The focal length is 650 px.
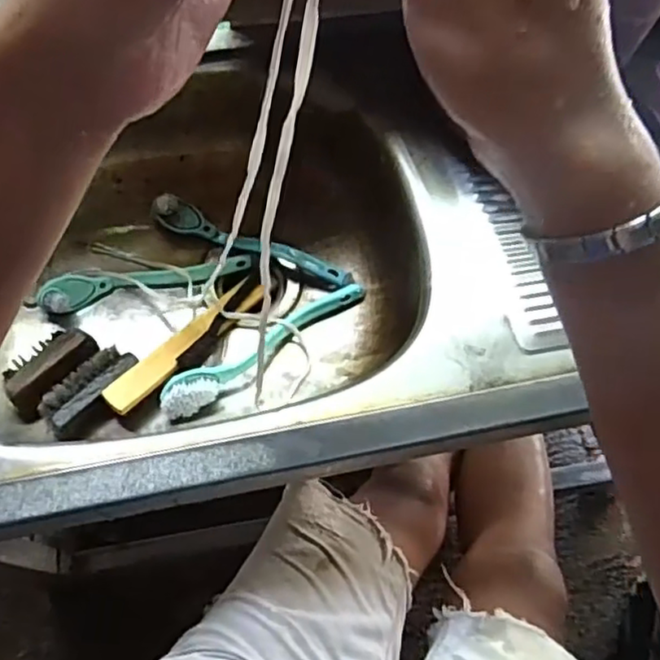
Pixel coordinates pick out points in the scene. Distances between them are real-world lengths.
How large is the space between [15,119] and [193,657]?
1.542 feet

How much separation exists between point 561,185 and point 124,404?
48.9 cm

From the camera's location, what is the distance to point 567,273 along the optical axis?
0.850ft

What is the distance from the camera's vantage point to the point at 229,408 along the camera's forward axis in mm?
657

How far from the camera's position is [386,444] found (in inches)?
20.47

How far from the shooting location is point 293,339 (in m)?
0.694

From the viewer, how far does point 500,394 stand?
533 millimetres

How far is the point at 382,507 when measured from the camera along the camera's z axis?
0.747 meters

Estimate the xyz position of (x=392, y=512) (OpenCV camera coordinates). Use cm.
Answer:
(6.4, 20.1, 74.5)

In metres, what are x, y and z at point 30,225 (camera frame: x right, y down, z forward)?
(-0.112, -0.039, 0.233)

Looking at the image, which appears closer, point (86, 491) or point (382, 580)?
point (86, 491)

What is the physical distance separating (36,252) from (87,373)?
40.3 cm

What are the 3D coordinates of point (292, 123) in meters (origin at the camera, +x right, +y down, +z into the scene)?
(-0.046, -0.232, 0.720)

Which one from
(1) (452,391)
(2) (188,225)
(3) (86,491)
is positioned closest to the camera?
(3) (86,491)

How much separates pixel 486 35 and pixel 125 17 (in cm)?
10.7

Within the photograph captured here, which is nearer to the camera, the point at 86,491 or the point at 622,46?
the point at 86,491

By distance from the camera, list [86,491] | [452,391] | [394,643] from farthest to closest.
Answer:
1. [394,643]
2. [452,391]
3. [86,491]

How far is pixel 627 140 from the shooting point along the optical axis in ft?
0.683

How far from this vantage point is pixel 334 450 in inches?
20.29

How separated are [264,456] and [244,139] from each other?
401 mm

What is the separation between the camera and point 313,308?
27.40 inches

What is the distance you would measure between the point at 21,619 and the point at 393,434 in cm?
80.5

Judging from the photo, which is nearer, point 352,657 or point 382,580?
point 352,657
